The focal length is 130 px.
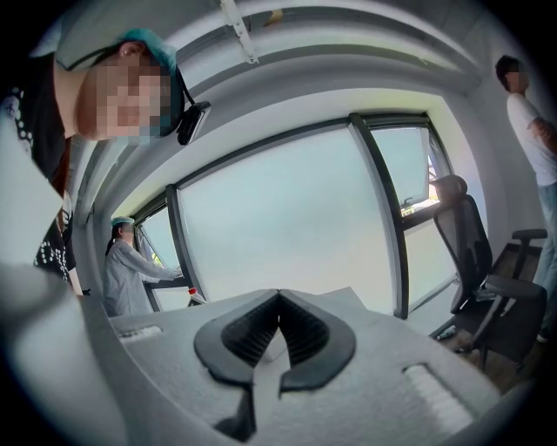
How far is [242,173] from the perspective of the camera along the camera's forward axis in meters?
0.972

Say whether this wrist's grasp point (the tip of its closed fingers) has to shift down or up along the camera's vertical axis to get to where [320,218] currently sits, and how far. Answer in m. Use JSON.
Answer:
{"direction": "up", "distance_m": 0.089}

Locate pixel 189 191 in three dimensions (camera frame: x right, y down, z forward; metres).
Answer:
(-0.830, -0.293, 1.040)

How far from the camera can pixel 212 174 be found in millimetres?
1007

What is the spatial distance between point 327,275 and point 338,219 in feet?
1.377

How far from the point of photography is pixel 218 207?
100.0 cm

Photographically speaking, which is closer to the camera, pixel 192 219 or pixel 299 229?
pixel 299 229

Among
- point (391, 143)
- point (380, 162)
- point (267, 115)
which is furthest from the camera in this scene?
point (391, 143)

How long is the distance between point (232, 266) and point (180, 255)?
0.475 m

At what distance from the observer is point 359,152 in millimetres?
852

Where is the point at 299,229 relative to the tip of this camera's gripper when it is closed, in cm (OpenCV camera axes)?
(14.4, -0.9, 81.2)

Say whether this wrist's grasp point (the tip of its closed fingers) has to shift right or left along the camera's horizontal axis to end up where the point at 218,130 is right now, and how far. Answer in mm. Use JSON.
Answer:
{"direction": "left", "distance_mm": 354}

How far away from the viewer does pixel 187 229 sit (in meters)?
1.041

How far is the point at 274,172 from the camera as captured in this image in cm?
93.9

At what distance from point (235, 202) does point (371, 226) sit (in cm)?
103.7

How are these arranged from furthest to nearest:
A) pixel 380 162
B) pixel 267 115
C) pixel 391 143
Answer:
pixel 391 143
pixel 380 162
pixel 267 115

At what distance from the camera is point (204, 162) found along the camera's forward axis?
89.2cm

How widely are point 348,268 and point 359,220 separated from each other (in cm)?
35.9

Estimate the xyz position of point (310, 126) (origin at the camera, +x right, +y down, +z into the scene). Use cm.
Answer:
(22.1, -71.4, 83.1)

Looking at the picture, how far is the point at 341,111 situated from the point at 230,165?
94.1 centimetres

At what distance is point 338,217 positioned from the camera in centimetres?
88.3

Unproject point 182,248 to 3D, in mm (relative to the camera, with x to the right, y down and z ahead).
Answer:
(-823, 213, 944)

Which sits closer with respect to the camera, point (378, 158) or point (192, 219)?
point (378, 158)

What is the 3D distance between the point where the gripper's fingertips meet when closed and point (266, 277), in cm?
92.7

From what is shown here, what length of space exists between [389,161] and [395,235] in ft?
2.078

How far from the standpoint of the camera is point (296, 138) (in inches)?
34.92

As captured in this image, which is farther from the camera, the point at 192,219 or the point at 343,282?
the point at 192,219
